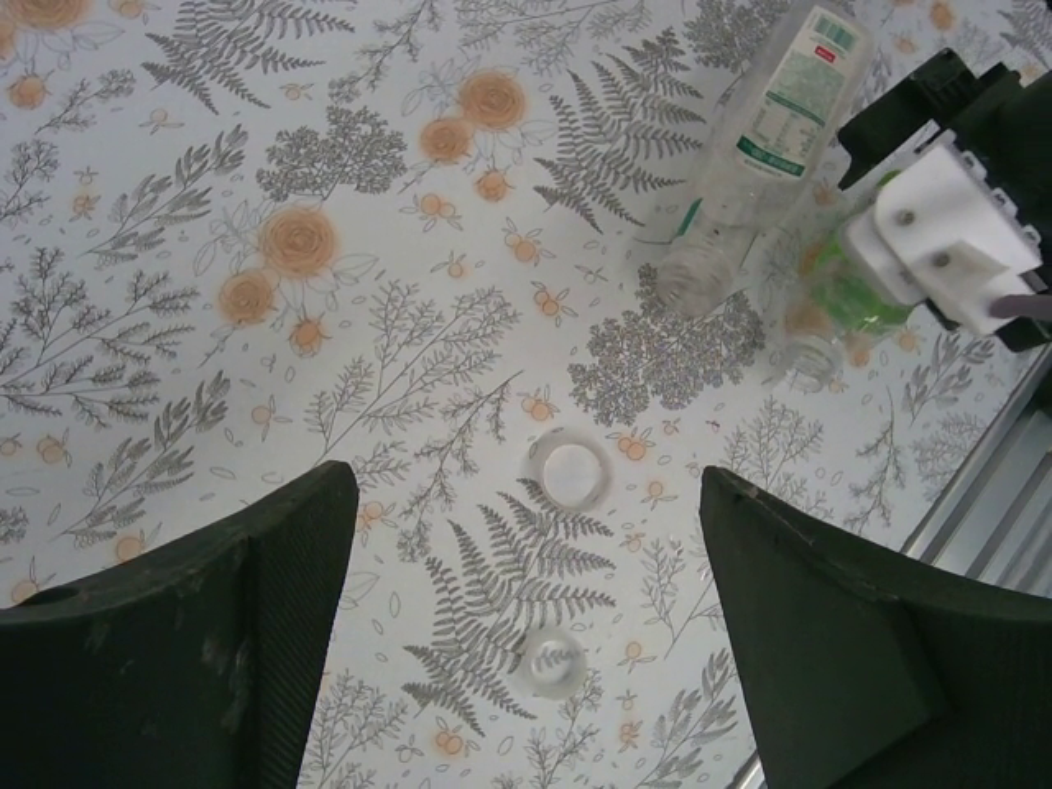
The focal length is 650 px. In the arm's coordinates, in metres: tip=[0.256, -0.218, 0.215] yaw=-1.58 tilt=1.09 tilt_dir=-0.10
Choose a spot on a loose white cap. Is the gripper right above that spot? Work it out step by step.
Loose white cap: at (571, 466)
Going straight down, the gripper lands at: (462, 508)
Offset right in the picture ≈ 0.060 m
Offset up in the picture ≈ 0.024 m
Picture right, in the arm's axes = (cos(yaw), sin(yaw)) = (cos(-1.58), sin(-1.58)) = (-0.009, -1.000)
Picture up, in the arm's axes = (-sin(yaw), cos(yaw)) = (1.000, -0.009)
Move = offset right * picture right + offset up * picture up = 0.060 * (-0.009, -1.000) + 0.024 * (1.000, -0.009) = (0.023, -0.060) m
Goal = tip + move = (0.256, -0.218) + (0.023, -0.060) = (0.279, -0.278) m
Distance to move = sqrt(0.023^2 + (-0.060)^2) = 0.064 m
Lined up (within 0.02 m)? 0.064 >= 0.02, so no
